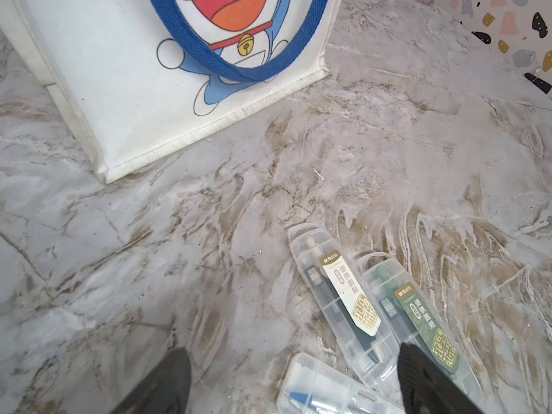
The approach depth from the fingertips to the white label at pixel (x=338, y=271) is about 13.2 cm.
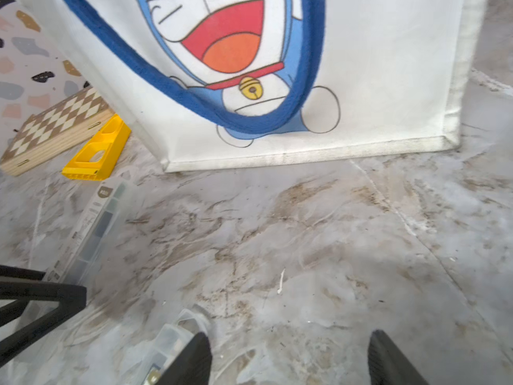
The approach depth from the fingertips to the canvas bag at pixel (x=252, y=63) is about 14.9 cm.
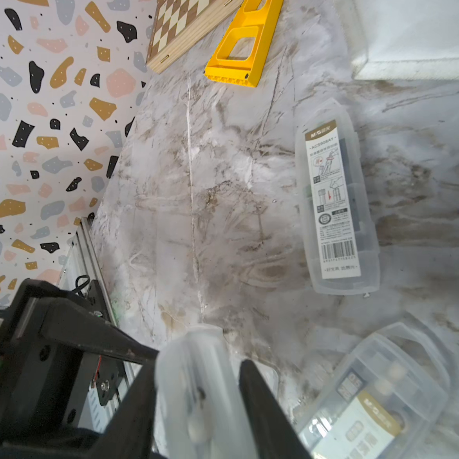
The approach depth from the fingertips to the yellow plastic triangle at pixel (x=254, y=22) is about 30.1 cm.
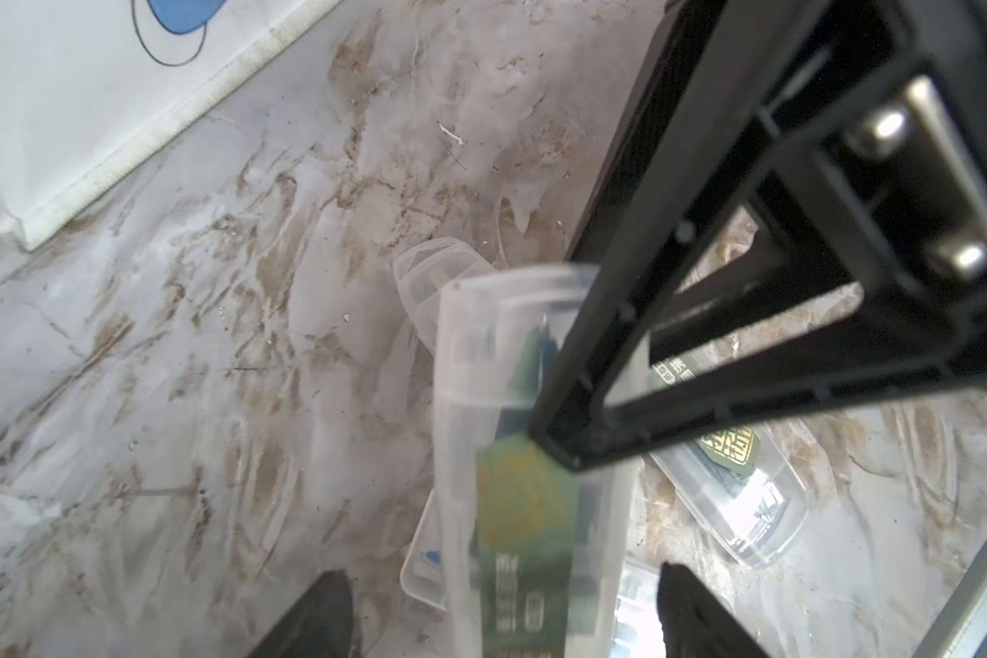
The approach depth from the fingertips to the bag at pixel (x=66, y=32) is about 16.3 cm.
